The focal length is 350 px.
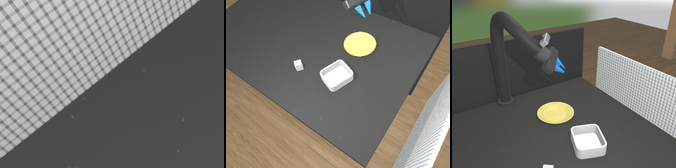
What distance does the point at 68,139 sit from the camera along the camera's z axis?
515mm

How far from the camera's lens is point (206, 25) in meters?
0.558

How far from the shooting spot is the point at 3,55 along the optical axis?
63.4cm

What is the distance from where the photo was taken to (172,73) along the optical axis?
522 millimetres

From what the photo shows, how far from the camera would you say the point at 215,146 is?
0.426 meters

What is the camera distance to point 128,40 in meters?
0.777

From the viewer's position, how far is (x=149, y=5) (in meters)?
0.758
